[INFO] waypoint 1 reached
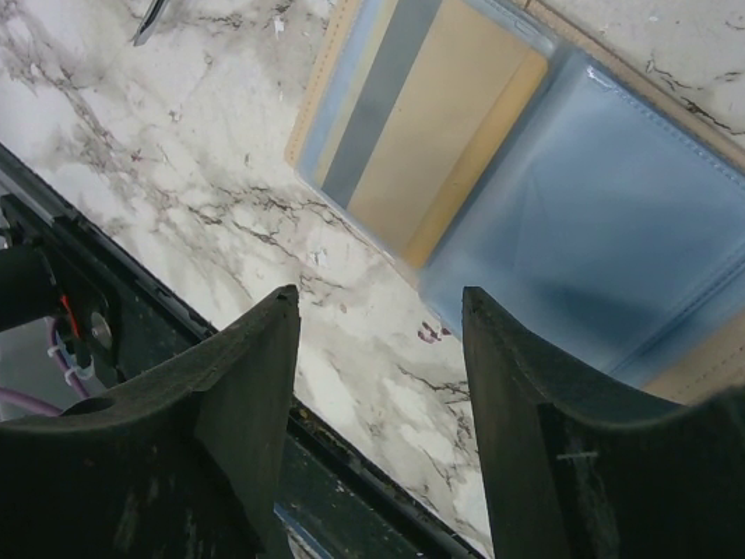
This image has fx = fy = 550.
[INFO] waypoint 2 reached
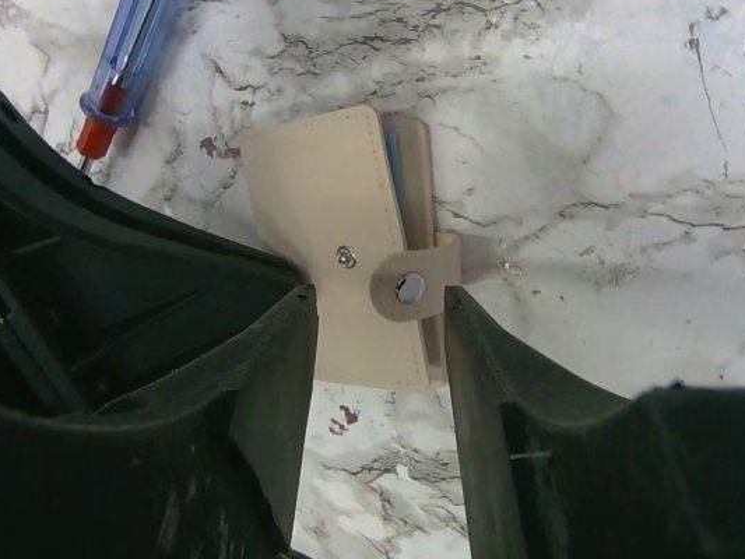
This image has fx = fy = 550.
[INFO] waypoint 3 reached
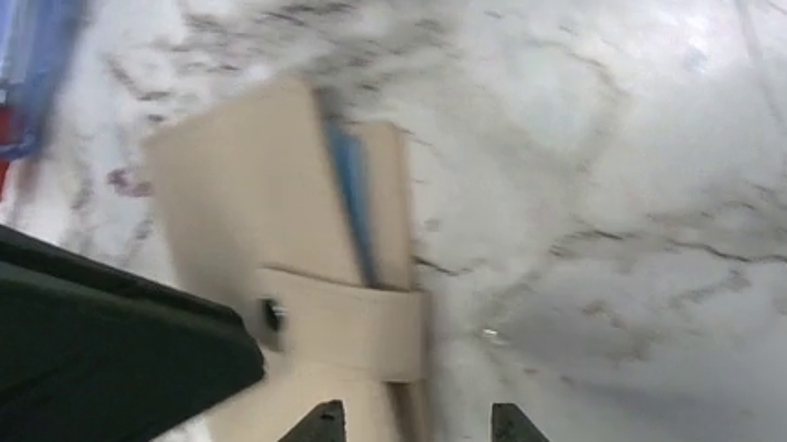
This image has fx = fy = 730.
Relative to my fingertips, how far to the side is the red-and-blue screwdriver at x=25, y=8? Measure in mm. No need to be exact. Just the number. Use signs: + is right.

-120

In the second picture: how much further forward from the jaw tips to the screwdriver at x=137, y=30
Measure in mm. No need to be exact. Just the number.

127

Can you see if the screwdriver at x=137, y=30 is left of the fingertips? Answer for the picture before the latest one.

Yes

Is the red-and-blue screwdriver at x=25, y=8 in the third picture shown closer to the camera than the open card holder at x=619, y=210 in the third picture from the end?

No

